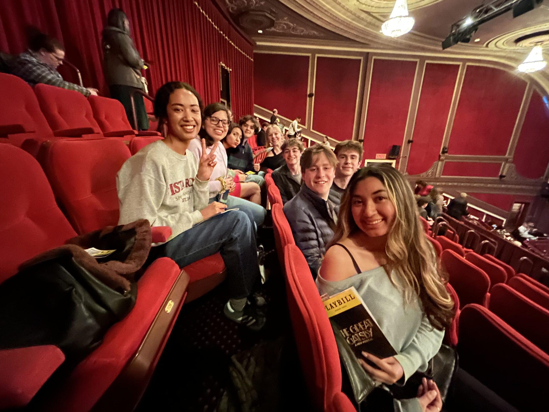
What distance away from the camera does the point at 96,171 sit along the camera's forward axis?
0.98m

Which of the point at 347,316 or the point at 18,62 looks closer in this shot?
the point at 347,316

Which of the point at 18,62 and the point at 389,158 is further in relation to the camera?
the point at 389,158

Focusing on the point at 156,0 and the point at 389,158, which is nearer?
the point at 156,0

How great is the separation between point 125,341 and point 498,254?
5186 millimetres

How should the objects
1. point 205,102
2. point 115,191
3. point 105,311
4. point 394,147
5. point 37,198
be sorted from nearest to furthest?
point 105,311 → point 37,198 → point 115,191 → point 205,102 → point 394,147

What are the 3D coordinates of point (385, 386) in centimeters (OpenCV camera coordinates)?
(32, 52, 66)

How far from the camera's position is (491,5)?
161 inches

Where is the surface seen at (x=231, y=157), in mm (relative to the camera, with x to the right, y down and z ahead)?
(-494, -557, 2606)

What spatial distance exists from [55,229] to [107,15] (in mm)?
2462

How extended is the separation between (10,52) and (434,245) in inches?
139

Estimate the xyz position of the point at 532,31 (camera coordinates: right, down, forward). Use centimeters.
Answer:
(585, -396, 510)

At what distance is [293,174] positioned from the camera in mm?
2093

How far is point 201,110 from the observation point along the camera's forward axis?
1.20 meters

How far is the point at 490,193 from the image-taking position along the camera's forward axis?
777 centimetres

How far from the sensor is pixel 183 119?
108cm

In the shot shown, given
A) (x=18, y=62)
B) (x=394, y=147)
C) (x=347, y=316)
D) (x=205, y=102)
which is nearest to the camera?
(x=347, y=316)

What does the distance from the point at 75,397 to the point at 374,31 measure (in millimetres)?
7622

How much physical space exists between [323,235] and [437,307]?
0.62 metres

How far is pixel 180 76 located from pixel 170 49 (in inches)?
13.7

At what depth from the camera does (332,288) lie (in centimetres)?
66

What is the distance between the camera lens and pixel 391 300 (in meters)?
0.68

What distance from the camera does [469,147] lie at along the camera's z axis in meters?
7.67
